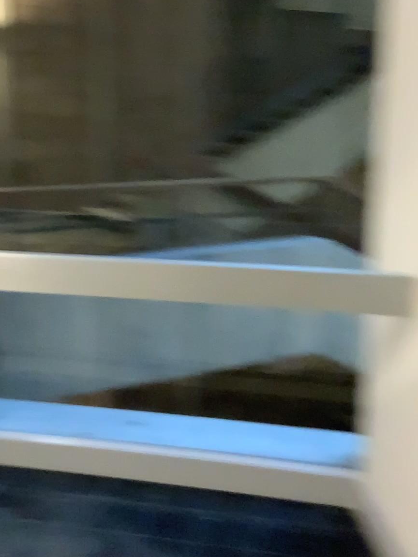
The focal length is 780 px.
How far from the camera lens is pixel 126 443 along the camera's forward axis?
301 centimetres

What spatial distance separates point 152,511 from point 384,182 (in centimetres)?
140

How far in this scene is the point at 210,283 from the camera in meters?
2.37

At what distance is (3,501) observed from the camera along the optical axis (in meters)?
2.83

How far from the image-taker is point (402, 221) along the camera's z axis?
230cm

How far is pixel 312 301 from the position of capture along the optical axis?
2.34m

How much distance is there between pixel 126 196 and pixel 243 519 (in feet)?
8.06

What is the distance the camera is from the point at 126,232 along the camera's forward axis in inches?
189

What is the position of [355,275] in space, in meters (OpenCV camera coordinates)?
(0.44, -0.01, 2.32)

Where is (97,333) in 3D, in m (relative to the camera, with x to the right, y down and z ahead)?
(-0.68, 0.34, 4.72)

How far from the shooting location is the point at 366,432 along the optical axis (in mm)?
3035

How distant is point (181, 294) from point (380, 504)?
2.95 feet

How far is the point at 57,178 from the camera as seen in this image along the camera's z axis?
4531 mm

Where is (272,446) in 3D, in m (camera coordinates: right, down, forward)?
(0.24, 0.64, 3.02)

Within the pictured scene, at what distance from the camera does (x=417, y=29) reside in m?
2.15
